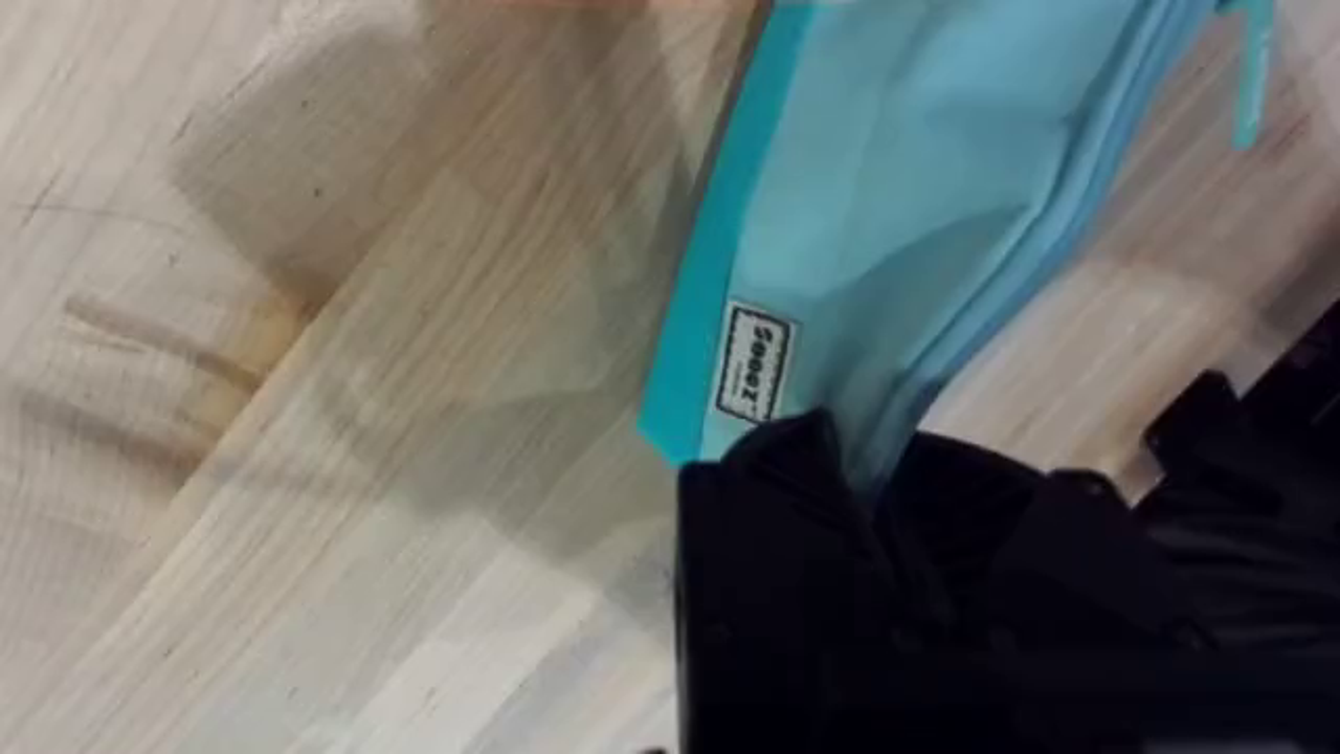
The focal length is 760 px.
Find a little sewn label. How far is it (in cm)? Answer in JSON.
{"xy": [756, 367], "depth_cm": 21.0}
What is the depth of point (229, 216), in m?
0.188
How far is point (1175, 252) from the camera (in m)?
0.317
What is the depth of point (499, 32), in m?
0.192
